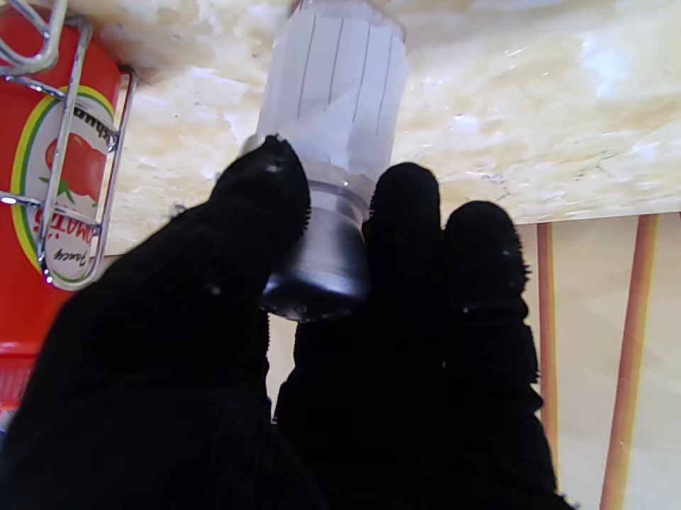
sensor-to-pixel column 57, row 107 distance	12.3 cm
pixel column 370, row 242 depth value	12.0 cm
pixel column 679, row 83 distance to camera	16.3 cm
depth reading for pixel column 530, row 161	23.1 cm
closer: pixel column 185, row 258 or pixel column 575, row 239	Pixel column 185, row 258
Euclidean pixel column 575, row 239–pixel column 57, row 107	37.4 cm
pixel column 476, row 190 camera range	27.3 cm
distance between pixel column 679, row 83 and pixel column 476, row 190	12.0 cm
